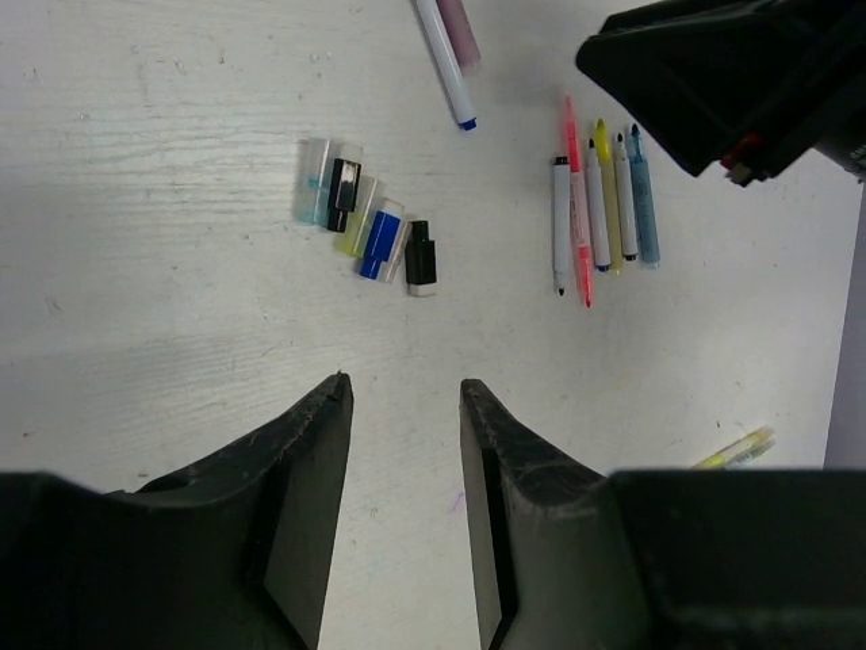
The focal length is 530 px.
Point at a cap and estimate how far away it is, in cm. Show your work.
Pixel: (386, 224)
Edge pixels: (370, 278), (393, 202)
Apparent size = √((393 - 370)² + (278 - 202)²) = 79 px
True size ≈ 4.0 cm
Distance from the camera = focal length · true size / apparent size = 530 · 4.0 / 79 = 26.8 cm
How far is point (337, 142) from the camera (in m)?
0.250
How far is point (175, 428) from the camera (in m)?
0.238
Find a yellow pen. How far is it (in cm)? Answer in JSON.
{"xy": [602, 142], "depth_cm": 34.6}
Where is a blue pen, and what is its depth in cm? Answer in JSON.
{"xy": [642, 188], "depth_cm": 37.3}
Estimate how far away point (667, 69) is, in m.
0.219
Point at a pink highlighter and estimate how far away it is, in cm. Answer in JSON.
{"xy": [464, 48], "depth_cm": 27.4}
